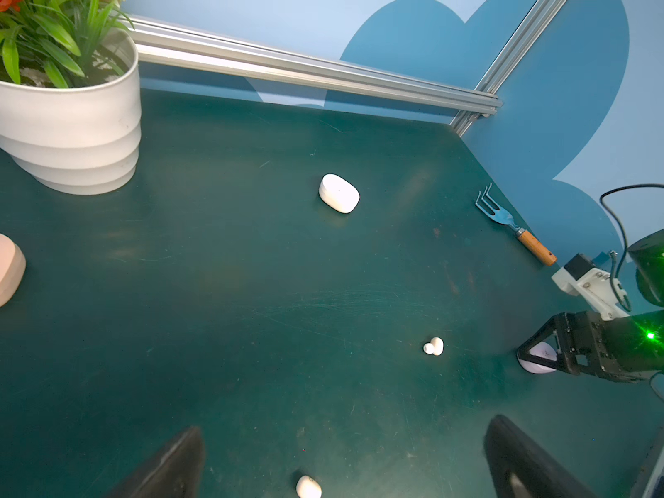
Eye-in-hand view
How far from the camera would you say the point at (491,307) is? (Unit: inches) around 17.0in
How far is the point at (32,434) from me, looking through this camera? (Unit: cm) around 18.8cm
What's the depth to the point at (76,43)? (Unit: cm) around 21.2cm
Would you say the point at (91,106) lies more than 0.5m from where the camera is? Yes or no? no
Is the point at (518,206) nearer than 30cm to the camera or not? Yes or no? no
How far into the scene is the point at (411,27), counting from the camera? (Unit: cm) around 52.0cm
